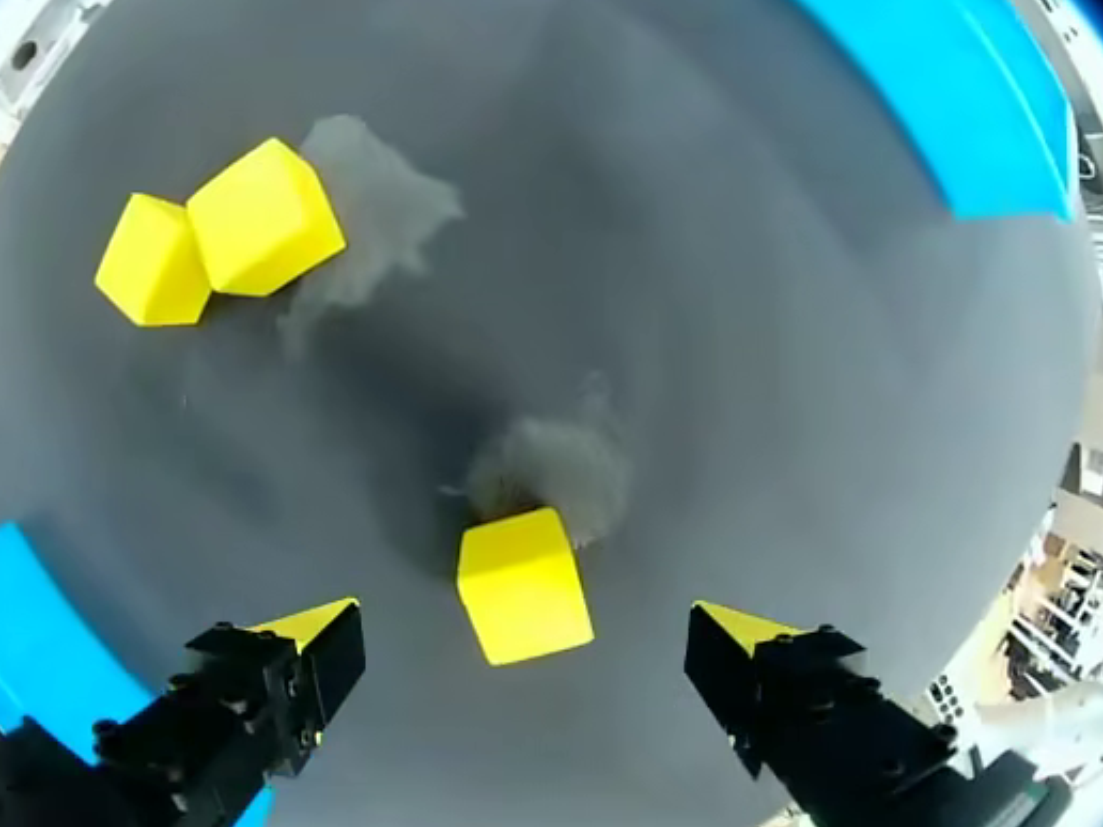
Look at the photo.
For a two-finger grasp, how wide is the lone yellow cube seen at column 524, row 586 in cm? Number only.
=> 3.0
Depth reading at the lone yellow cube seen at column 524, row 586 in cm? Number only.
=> 10.7
